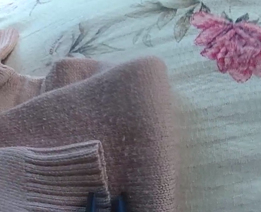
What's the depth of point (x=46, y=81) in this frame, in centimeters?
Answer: 16.1 centimeters
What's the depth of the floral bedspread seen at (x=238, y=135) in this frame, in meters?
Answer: 0.120 meters
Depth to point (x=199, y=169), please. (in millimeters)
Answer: 118 millimeters
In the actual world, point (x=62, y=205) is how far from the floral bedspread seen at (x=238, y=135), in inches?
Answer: 4.9 inches
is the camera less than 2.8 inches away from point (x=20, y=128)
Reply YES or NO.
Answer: NO
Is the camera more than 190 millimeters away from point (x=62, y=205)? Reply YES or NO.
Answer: NO
